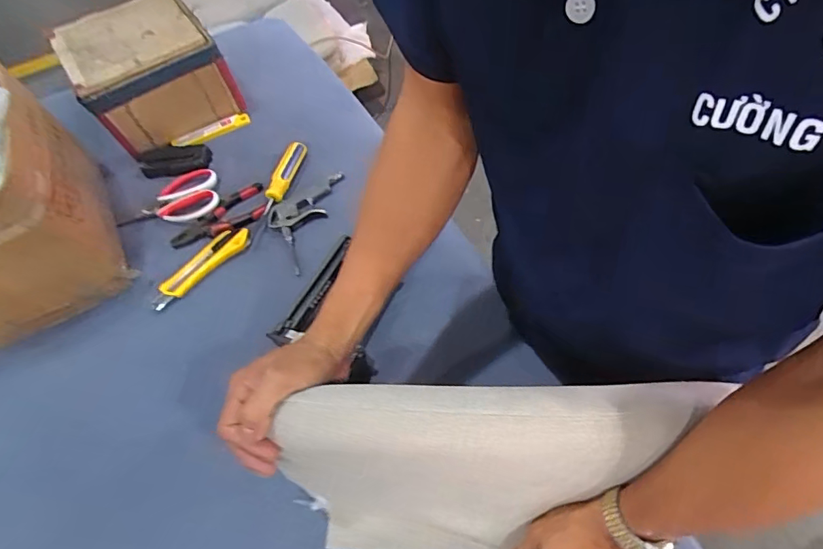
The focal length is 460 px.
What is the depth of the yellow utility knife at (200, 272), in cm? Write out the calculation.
Edges: (153, 302), (249, 229)
Physical size parallel to the image plane ≈ 17.3 cm
Size in pixels = sqrt((249 - 153)^2 + (302 - 229)^2) = 121 px
Distance = focal length * physical size / size in pixels = 460 * 17.3 / 121 = 65.8 cm
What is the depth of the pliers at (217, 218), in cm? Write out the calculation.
Edges: (174, 236), (261, 192)
Physical size parallel to the image plane ≈ 14.8 cm
Size in pixels = sqrt((261 - 174)^2 + (236 - 192)^2) = 97 px
Distance = focal length * physical size / size in pixels = 460 * 14.8 / 97 = 70.2 cm
